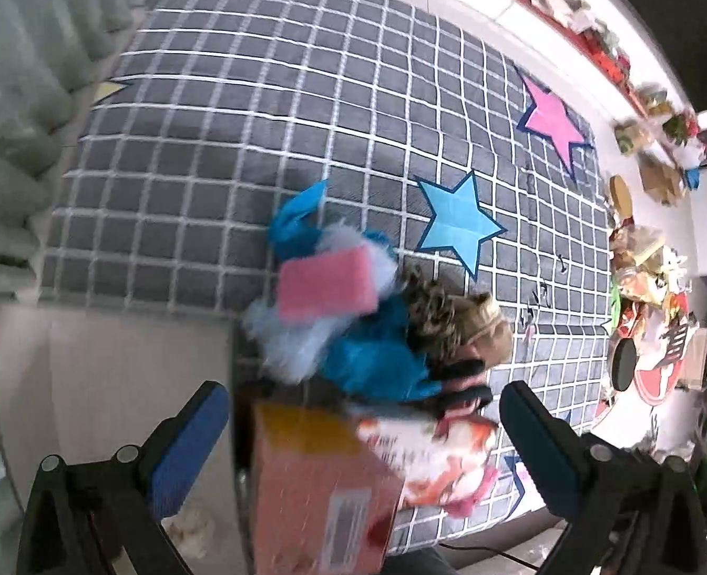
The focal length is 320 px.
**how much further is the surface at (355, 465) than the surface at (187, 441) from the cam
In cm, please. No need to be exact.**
9 cm.

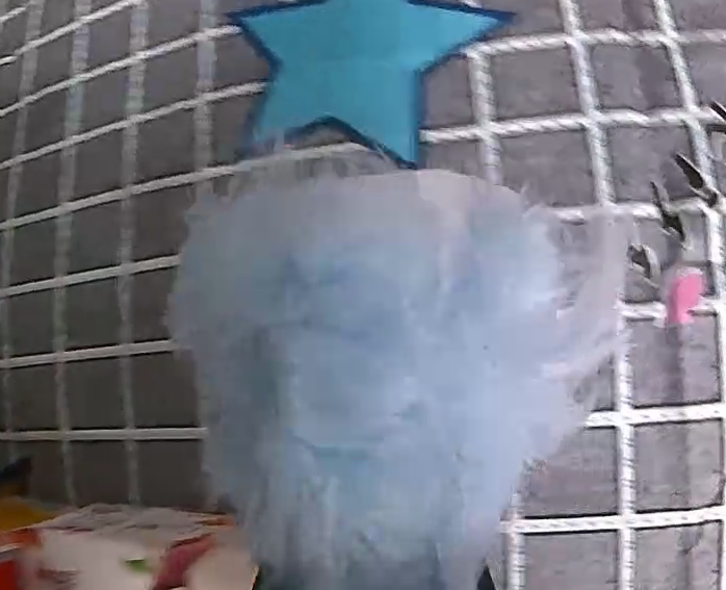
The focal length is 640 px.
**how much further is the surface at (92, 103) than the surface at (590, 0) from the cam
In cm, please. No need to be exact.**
7 cm.

